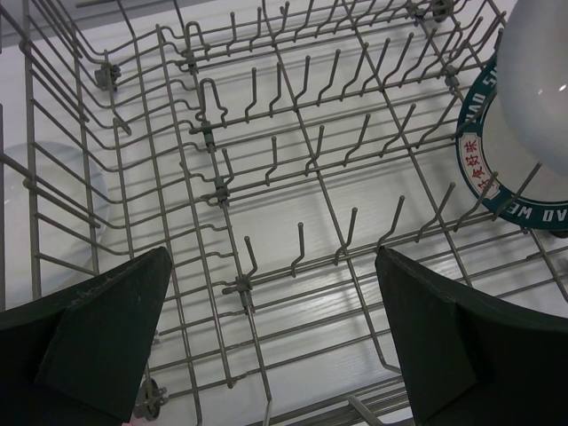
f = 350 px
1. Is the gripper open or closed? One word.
open
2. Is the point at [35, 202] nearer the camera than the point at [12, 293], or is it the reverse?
The point at [35, 202] is nearer the lens.
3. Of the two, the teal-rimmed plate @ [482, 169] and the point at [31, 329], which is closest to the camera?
The point at [31, 329], by the look of it.
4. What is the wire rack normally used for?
holding dishes
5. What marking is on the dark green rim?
white lettering
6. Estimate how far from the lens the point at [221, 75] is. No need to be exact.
Somewhere near 446 millimetres.
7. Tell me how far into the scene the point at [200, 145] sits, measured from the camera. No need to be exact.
Roughly 410 millimetres from the viewpoint.
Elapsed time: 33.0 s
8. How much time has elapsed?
33.0 s
